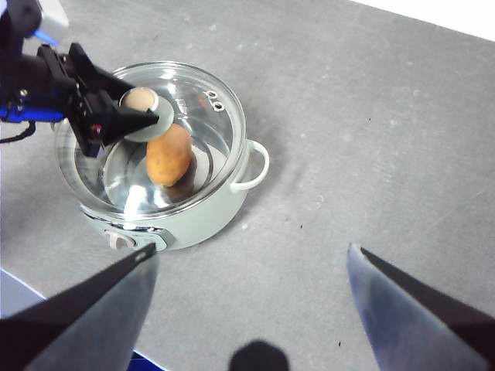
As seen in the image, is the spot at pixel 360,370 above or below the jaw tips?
Below
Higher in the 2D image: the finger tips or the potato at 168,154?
The potato at 168,154
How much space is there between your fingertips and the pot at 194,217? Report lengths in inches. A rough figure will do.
Approximately 12in
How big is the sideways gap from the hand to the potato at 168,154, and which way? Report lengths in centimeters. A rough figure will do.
Left by 11cm
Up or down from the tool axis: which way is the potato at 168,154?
Down
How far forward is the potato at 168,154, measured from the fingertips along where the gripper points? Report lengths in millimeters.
Approximately 333mm
